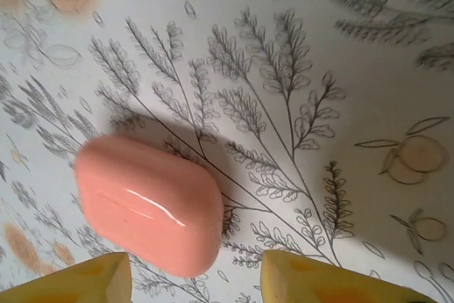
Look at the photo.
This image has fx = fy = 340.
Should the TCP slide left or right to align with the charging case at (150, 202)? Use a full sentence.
To line up with the charging case at (150, 202), the gripper must shift left.
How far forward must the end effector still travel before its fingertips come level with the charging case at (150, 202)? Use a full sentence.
Projected onto the approach axis, the distance from the fingertips to the charging case at (150, 202) comes to 16mm.
